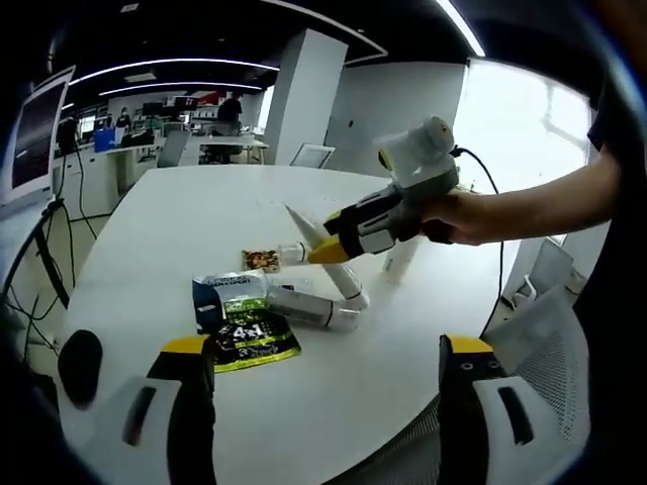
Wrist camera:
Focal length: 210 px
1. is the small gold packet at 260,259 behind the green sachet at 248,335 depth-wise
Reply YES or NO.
YES
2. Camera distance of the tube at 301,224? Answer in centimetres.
Looks like 24.3 cm.
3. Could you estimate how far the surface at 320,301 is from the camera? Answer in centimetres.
26.5 cm from the camera.
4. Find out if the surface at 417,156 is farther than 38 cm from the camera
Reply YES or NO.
NO
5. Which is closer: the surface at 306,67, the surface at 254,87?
The surface at 306,67 is the nearer one.
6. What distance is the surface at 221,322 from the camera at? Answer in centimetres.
About 22.6 cm from the camera.
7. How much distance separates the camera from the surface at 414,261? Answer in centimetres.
The depth is 48.8 cm.
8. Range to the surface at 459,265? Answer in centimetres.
Depth: 52.0 cm.
